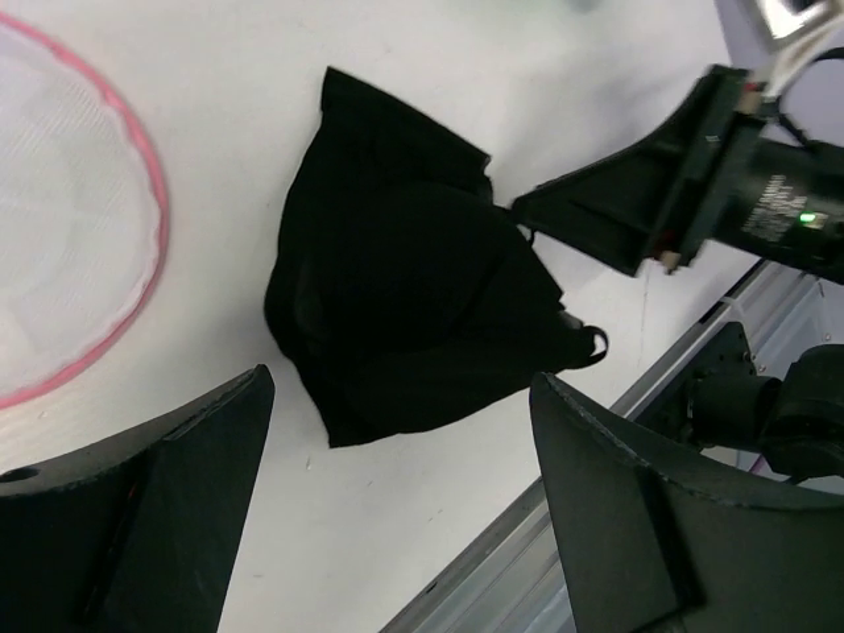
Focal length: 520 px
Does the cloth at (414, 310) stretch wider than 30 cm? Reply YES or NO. NO
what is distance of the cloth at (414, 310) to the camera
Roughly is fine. 26 cm
